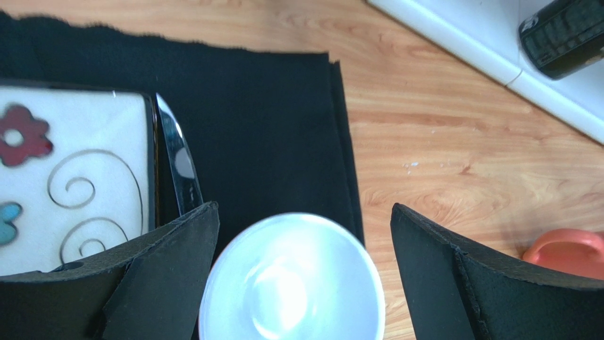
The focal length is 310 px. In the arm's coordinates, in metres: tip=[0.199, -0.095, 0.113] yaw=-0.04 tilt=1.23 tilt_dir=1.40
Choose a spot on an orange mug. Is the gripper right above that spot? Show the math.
Orange mug: at (567, 250)
Spot straight below the gripper: (276, 227)
Gap right in the picture ≈ 0.289 m
Gap up in the picture ≈ -0.004 m
Picture right, in the arm's axes = (cos(yaw), sin(yaw)) = (cos(-0.04), sin(-0.04)) = (0.999, -0.040)
Picture up, in the arm's axes = (-sin(yaw), cos(yaw)) = (0.040, 0.999)
Move = gap right · picture right + gap up · picture up = 0.289 · (0.999, -0.040) + (-0.004) · (0.040, 0.999) = (0.289, -0.016) m
Goal = tip + move = (0.199, -0.095) + (0.289, -0.016) = (0.488, -0.111) m
Length of the move = √(0.289² + (-0.016)²) = 0.289 m
Lined up (within 0.02 m)? 0.289 ≥ 0.02, so no
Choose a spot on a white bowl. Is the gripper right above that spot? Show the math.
White bowl: at (294, 289)
Spot straight below the gripper: (276, 227)
Gap right in the picture ≈ 0.028 m
Gap up in the picture ≈ -0.039 m
Picture right, in the arm's axes = (cos(yaw), sin(yaw)) = (cos(-0.04), sin(-0.04)) = (0.999, -0.040)
Picture up, in the arm's axes = (-sin(yaw), cos(yaw)) = (0.040, 0.999)
Move = gap right · picture right + gap up · picture up = 0.028 · (0.999, -0.040) + (-0.039) · (0.040, 0.999) = (0.026, -0.040) m
Goal = tip + move = (0.199, -0.095) + (0.026, -0.040) = (0.225, -0.135) m
Length of the move = √(0.026² + (-0.040)²) = 0.048 m
Lined up (within 0.02 m)? 0.048 ≥ 0.02, so no
